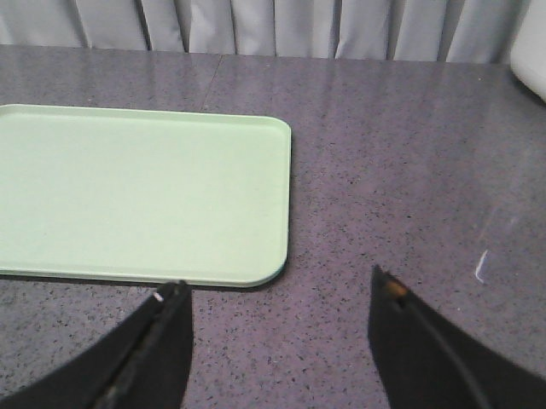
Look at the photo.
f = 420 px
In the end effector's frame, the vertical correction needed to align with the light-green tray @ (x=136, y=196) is 7.5 centimeters down.
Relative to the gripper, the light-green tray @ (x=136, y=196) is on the left.
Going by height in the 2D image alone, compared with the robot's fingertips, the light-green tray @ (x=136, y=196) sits higher.
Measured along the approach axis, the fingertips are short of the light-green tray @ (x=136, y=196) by 28.5 centimeters.
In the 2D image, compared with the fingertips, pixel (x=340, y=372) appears lower.
